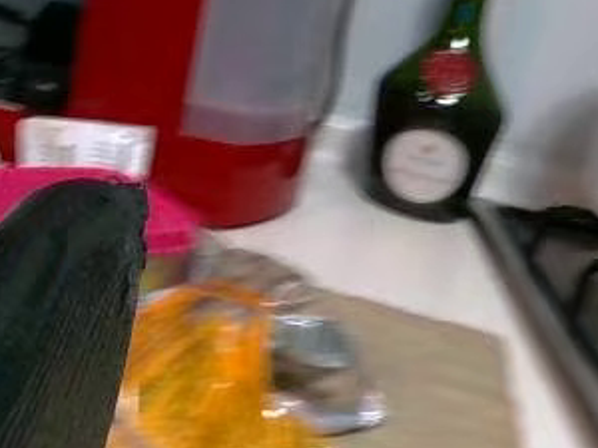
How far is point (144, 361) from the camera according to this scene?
8.93 inches

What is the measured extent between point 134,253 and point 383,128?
0.501m

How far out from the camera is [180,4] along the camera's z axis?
1.429 feet

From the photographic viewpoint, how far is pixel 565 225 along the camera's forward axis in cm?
59.3

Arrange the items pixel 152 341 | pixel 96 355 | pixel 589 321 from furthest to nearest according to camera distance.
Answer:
pixel 589 321
pixel 152 341
pixel 96 355

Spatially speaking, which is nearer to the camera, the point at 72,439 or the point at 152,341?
the point at 72,439

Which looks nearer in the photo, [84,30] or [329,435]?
[329,435]

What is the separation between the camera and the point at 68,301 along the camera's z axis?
0.243 feet

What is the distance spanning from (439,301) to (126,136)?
196 millimetres

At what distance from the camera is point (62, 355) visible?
0.239 ft

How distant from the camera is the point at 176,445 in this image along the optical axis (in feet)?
0.713

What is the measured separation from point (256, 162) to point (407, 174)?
0.465ft

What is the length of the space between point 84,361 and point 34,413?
0.013 m

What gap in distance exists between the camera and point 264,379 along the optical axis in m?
0.239

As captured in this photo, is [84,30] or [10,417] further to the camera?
[84,30]

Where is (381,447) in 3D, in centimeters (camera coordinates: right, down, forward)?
(3.0, 8.0, 29.9)

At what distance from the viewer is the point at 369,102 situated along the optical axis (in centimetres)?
66.4

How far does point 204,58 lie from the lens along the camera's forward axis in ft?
1.461

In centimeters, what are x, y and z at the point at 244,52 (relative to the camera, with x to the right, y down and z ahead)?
(-3.1, -9.7, 45.0)

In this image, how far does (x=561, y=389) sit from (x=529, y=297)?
3.57 inches

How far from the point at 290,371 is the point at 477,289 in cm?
23.7

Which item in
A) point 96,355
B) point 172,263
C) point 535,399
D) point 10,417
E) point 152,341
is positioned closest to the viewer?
point 10,417

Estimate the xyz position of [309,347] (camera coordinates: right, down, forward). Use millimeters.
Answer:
(4, 41, 276)
